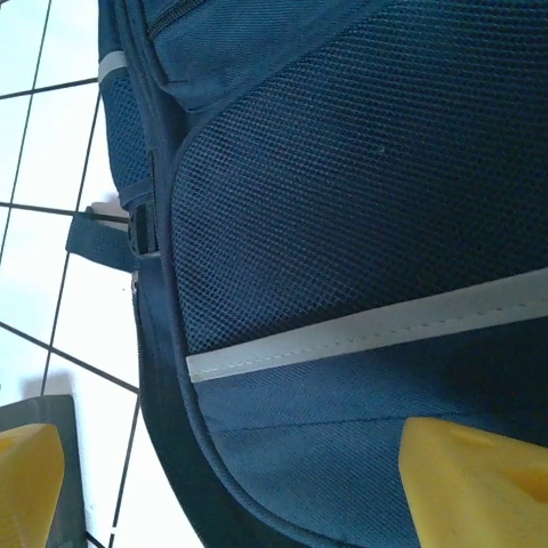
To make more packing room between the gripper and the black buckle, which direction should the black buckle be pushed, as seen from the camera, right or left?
left
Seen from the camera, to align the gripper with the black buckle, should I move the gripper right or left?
left
